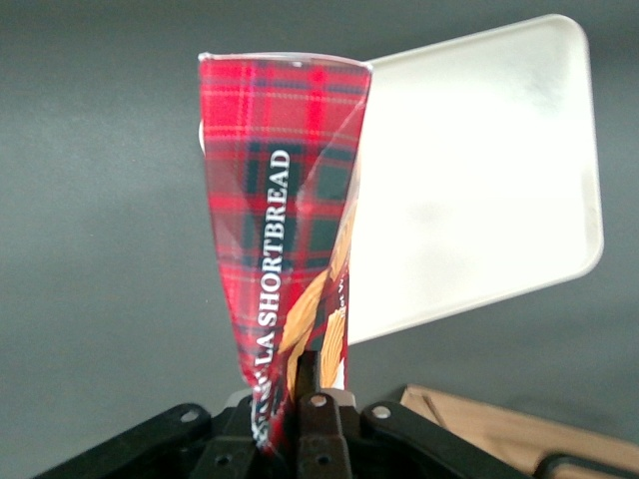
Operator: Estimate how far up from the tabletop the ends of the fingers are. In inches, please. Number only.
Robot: 9.2
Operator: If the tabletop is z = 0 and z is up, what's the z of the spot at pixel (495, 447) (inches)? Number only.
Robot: 0.6
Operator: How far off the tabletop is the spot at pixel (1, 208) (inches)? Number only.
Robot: 0.0
